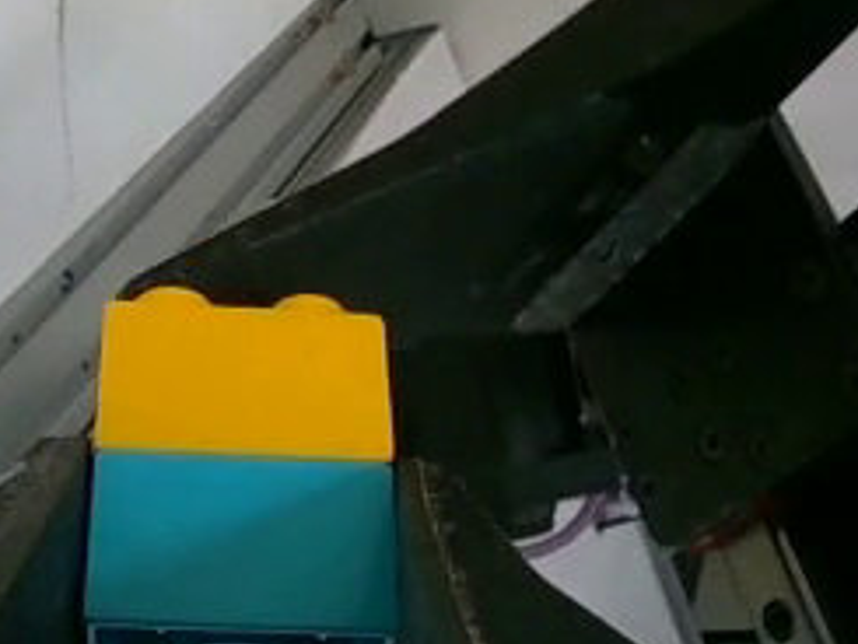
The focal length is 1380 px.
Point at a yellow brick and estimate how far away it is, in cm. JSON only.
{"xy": [201, 376], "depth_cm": 14.8}
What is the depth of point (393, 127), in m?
0.680
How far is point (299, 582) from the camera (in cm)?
13.7
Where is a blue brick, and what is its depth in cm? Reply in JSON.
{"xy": [239, 568], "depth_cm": 13.7}
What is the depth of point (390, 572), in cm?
13.9
